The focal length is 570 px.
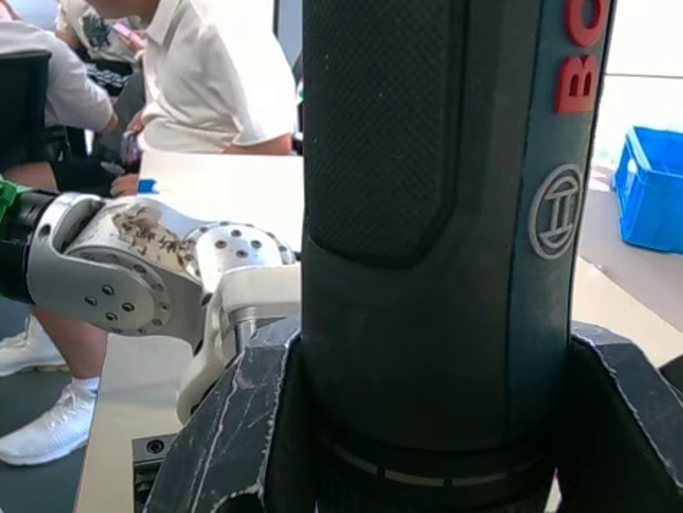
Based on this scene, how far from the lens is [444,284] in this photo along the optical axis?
60mm

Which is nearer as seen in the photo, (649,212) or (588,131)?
(588,131)

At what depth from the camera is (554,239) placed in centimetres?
6.1

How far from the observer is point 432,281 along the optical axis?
6.0cm

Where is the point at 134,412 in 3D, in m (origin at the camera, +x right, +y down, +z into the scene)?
(-0.102, 0.077, 0.284)

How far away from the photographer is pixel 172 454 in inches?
2.44

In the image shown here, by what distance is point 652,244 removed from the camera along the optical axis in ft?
1.883

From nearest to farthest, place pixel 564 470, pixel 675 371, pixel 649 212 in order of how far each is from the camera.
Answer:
pixel 564 470 → pixel 675 371 → pixel 649 212

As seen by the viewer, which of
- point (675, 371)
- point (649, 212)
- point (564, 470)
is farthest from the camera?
point (649, 212)

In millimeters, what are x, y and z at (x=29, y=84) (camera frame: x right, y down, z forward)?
(-565, -313, 1065)

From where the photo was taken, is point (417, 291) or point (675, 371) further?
point (675, 371)

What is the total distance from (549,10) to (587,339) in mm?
41

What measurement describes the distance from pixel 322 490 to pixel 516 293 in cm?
4.1

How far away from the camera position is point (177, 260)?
0.261 m

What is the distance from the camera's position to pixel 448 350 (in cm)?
6.3

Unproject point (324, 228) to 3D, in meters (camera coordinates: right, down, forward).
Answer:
(-0.002, -0.003, 0.066)

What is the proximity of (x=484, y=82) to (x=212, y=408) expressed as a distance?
4.7 centimetres

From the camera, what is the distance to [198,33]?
40.88 inches

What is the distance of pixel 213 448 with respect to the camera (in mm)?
61

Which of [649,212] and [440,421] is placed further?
[649,212]

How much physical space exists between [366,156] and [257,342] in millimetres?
33

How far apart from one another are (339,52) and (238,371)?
40 mm
